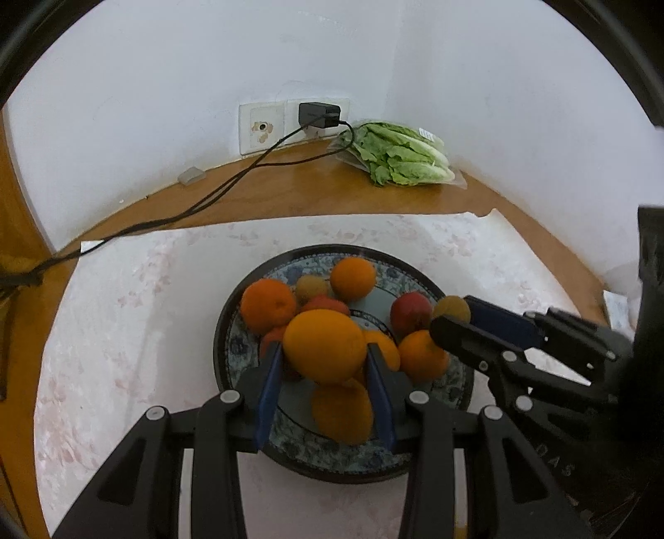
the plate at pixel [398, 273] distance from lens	20.7 centimetres.
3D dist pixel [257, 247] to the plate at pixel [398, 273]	13.0 centimetres.
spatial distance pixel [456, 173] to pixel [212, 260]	40.0 centimetres.
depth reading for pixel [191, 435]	6.4 centimetres.
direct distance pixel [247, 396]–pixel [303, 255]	14.1 centimetres.
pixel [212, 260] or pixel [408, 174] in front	Pixel [212, 260].
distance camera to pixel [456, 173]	36.6 centimetres.
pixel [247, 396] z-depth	7.8 centimetres.
